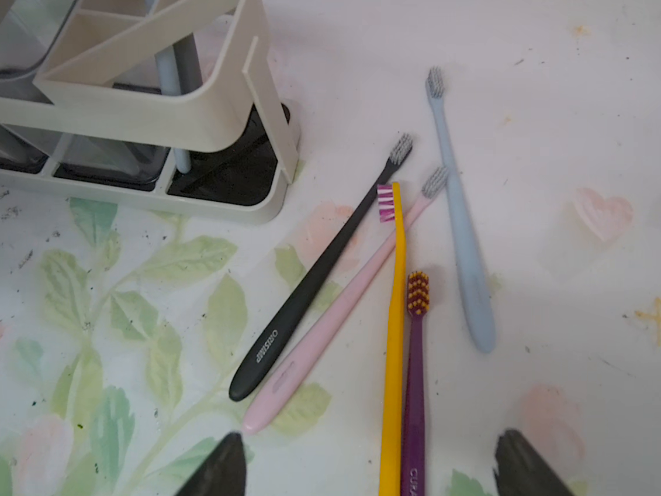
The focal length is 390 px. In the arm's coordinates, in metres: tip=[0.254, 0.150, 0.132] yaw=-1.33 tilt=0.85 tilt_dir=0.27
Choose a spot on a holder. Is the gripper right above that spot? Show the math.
Holder: at (123, 117)
Where the gripper would land: (379, 419)
Gap right in the image: about -0.108 m
Gap up in the image: about 0.112 m
Image right, in the arm's axes = (cos(yaw), sin(yaw)) = (cos(-1.33), sin(-1.33)) = (0.238, -0.971)
Image up, in the arm's axes = (-sin(yaw), cos(yaw)) = (0.971, 0.238)
Move = gap right * image right + gap up * image up = -0.108 * (0.238, -0.971) + 0.112 * (0.971, 0.238) = (0.083, 0.132) m
Goal = tip + move = (0.254, 0.150) + (0.083, 0.132) = (0.337, 0.282) m
Distance to move = sqrt(0.083^2 + 0.132^2) = 0.156 m
Lined up (within 0.02 m)? 0.156 >= 0.02, so no
